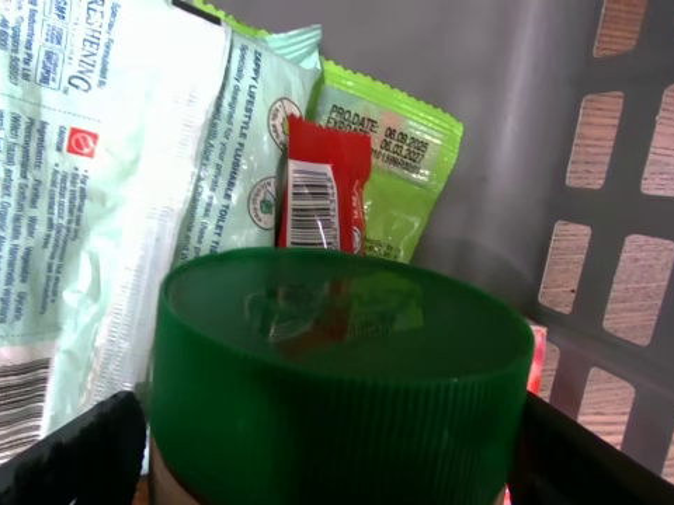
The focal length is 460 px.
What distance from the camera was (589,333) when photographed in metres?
0.13

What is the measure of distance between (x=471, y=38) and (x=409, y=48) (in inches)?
0.75

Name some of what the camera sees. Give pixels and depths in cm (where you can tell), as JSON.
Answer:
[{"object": "barcode", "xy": [323, 197], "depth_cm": 11.7}, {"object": "green sachet", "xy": [395, 155], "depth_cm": 13.5}, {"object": "pale green wipes packet", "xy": [86, 211], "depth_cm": 9.5}, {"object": "ribbed green lid", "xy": [339, 349]}]

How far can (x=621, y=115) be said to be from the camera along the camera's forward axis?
0.402 ft

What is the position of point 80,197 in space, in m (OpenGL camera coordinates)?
(-0.054, 0.012, -0.094)

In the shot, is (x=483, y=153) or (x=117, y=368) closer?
(x=117, y=368)

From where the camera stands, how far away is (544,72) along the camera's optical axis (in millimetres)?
138

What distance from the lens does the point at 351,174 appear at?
0.13m

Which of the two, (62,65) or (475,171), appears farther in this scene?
(475,171)

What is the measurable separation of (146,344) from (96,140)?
0.04 m

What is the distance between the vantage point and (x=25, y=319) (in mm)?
94

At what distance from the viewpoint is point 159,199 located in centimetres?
9.9

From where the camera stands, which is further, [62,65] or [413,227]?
[413,227]

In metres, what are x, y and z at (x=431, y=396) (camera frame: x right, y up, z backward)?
(0.013, -0.020, -0.063)

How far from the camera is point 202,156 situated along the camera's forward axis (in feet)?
0.33

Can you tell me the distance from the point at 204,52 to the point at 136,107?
19 mm

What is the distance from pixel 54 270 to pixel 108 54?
1.83 inches

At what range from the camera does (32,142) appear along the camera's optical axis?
89mm
